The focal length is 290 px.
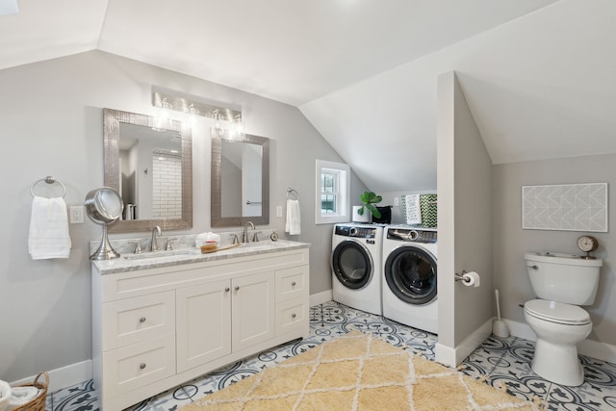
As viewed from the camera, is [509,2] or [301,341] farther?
[301,341]

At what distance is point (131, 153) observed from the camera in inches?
84.6

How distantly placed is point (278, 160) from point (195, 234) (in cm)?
111

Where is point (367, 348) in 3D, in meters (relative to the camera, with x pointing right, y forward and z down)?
(0.48, 2.36, 1.17)

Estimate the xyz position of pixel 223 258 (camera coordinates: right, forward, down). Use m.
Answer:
(-0.60, 2.04, 0.37)

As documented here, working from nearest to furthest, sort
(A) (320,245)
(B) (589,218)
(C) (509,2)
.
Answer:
1. (C) (509,2)
2. (B) (589,218)
3. (A) (320,245)

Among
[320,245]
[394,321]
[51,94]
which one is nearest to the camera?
[51,94]

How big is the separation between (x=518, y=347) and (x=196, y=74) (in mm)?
3493

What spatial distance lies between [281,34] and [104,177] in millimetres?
1559

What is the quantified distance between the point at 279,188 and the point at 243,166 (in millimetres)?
463

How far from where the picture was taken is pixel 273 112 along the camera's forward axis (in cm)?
299

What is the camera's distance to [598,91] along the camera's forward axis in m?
1.85

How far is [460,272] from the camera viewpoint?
7.06 ft

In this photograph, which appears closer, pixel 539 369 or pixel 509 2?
pixel 509 2

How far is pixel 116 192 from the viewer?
2.02 metres

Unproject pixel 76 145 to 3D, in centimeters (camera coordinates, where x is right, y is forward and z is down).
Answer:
(-155, 194, -40)

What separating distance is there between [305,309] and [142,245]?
142 centimetres

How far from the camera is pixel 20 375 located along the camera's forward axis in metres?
1.76

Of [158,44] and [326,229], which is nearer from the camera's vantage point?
[158,44]

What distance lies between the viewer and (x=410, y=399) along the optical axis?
174 centimetres

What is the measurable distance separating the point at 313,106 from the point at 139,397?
2.80m

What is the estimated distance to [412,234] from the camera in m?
2.72

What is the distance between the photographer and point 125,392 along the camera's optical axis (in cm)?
164
